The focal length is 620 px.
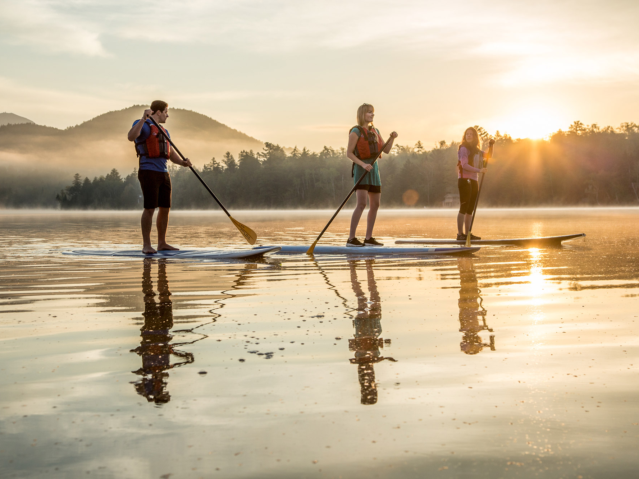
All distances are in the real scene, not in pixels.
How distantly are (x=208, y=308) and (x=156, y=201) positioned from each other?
456 cm

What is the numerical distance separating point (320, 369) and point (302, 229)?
1584cm

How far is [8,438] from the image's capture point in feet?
6.58

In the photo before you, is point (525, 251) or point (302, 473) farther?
point (525, 251)

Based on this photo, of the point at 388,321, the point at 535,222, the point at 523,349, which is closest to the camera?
the point at 523,349

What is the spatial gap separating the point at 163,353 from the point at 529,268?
16.1ft

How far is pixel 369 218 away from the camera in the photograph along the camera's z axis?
9541mm

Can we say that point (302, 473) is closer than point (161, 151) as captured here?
Yes

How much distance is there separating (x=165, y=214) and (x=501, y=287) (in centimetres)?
527

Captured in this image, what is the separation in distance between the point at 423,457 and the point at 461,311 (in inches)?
96.1

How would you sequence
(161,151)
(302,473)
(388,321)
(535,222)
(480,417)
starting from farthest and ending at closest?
(535,222) → (161,151) → (388,321) → (480,417) → (302,473)

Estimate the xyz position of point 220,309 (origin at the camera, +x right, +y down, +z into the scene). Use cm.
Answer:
(-70, 49, 441)

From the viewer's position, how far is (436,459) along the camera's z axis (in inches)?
72.3

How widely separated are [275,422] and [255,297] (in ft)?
9.39

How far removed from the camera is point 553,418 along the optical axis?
2.11 meters

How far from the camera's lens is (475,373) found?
265cm

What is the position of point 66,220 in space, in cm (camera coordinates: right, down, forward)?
(-1375, -104, 3413)

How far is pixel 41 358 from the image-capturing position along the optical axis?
302 centimetres

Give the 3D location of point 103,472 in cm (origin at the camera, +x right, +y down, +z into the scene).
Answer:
(-61, 66, 177)

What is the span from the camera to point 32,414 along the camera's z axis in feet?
7.30

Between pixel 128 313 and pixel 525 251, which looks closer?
pixel 128 313

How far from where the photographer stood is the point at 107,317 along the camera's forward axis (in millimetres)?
4146

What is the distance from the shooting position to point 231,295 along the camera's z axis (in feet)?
16.7
